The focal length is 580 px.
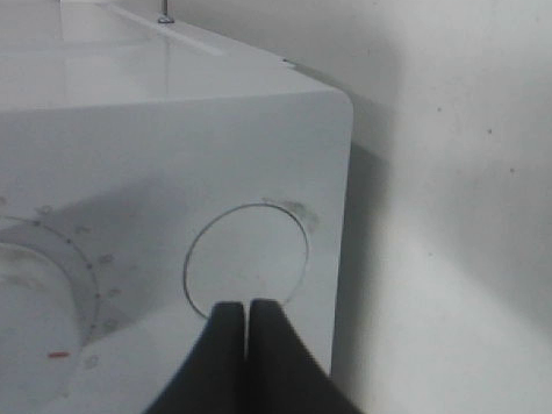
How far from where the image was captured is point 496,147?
0.135 meters

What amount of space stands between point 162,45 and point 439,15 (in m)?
0.107

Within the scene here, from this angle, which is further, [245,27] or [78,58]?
[245,27]

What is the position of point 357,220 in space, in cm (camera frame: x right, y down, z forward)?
(2.6, 0.4, 19.0)

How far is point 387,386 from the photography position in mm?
186

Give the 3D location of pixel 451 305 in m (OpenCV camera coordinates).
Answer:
(0.045, 0.025, 0.155)

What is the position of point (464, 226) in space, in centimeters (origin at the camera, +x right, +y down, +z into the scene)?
(4.6, 0.5, 14.7)

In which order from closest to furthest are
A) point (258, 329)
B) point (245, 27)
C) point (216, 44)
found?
point (258, 329) < point (216, 44) < point (245, 27)

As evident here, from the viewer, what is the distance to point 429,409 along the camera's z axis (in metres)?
0.169

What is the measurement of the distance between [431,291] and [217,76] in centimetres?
8.3

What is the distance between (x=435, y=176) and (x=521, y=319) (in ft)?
0.134

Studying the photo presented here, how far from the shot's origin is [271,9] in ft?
0.758

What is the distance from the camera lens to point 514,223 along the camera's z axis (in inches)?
5.23

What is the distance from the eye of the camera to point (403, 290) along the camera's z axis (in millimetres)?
172

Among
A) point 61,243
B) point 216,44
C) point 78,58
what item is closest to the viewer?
point 61,243

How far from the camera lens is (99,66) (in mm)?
166

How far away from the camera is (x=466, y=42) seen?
13.9 centimetres

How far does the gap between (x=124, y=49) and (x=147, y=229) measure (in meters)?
0.089

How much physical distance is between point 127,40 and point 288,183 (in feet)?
0.363

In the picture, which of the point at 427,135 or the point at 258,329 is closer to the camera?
the point at 258,329

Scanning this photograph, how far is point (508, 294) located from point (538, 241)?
16 mm

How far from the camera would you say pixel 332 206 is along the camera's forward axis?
6.33 inches

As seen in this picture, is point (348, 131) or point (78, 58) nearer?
point (348, 131)
